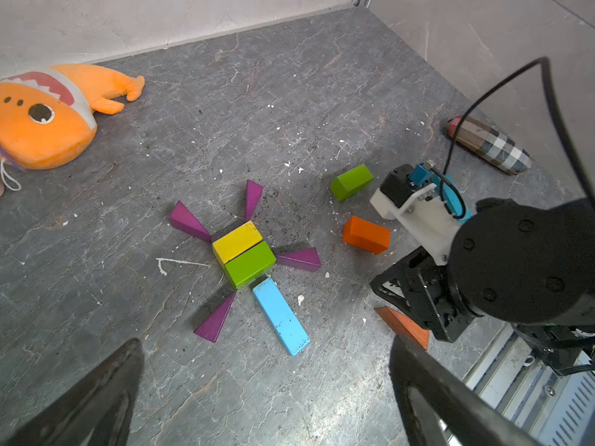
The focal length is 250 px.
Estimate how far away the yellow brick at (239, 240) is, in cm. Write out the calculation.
Physical span ≈ 6.1 cm
Opposite edges: (216, 255), (257, 229)
Span in the image = sqrt((257 - 216)^2 + (255 - 229)^2) = 49 px
Distance from the camera = focal length * physical span / span in the image = 250 * 6.1 / 49 = 31.1 cm
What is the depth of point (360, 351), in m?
0.315
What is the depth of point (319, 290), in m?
0.338
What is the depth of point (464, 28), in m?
0.583
